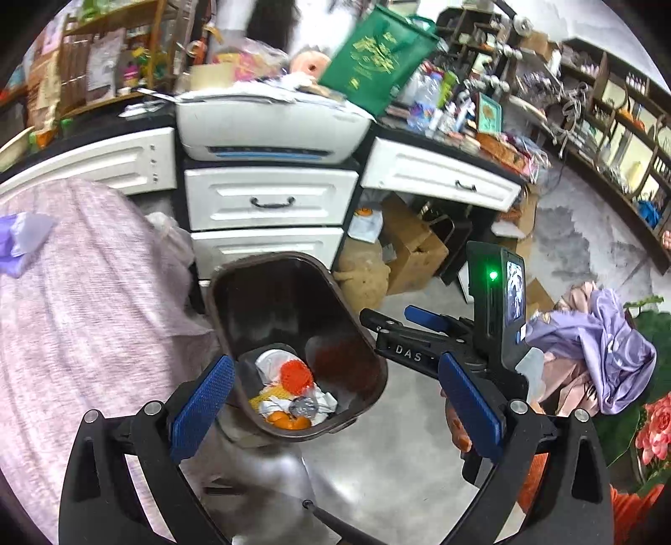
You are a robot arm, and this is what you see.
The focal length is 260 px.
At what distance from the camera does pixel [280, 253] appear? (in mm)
around 456 mm

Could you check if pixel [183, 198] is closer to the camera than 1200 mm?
yes

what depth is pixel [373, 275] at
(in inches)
around 38.2 in

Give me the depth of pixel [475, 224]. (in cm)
around 113.9 cm

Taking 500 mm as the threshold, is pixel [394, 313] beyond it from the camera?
yes

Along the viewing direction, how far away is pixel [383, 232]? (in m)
around 1.134 m

